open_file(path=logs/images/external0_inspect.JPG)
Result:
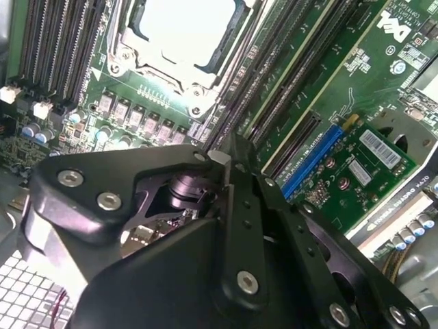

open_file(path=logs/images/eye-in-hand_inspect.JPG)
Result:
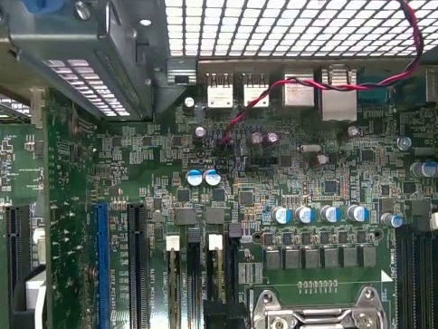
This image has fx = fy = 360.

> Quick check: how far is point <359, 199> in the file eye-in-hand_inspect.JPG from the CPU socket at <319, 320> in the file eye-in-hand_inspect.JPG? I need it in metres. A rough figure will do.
0.07 m
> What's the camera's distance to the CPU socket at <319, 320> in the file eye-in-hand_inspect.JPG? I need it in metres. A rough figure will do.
0.19 m
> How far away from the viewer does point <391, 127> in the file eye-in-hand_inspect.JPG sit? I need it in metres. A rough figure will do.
0.20 m
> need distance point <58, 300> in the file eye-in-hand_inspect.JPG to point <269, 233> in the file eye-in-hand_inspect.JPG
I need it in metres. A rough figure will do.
0.11 m
